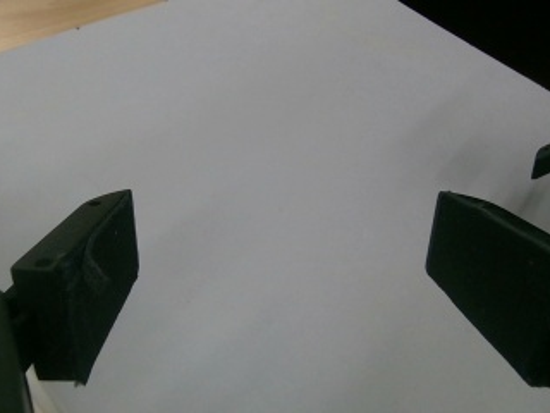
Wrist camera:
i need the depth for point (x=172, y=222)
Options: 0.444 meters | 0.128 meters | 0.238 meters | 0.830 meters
0.238 meters
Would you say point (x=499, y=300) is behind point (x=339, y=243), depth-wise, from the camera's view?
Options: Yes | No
No
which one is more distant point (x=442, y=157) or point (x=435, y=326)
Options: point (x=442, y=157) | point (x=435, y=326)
point (x=442, y=157)
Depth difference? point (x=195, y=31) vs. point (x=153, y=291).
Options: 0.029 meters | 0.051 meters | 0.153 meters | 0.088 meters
0.153 meters
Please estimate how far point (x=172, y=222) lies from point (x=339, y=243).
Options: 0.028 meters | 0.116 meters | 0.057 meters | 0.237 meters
0.116 meters
